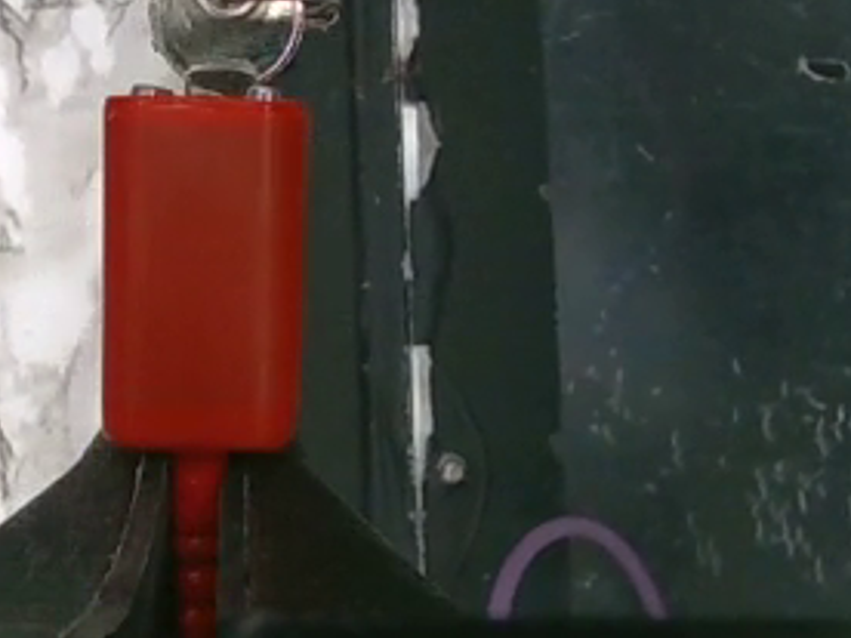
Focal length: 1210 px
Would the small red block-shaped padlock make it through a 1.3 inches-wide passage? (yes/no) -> yes
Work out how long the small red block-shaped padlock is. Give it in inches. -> 1.2 inches
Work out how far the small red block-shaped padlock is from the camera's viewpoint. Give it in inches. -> 4.0 inches
